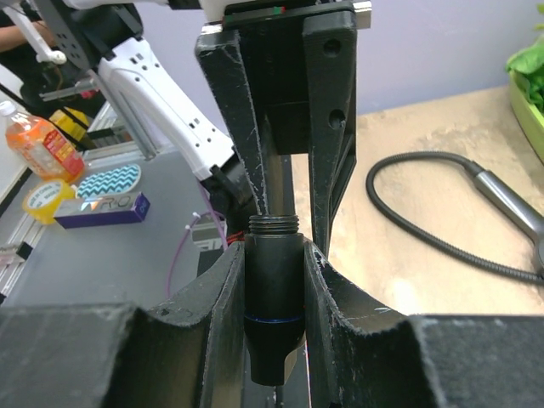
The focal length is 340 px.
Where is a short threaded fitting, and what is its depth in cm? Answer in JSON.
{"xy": [261, 224], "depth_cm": 12.6}
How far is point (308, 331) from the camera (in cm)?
11.1
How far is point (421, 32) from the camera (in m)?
0.636
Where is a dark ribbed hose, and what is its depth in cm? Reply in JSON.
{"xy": [473, 167], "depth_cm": 53.0}
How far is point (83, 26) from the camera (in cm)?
38.0
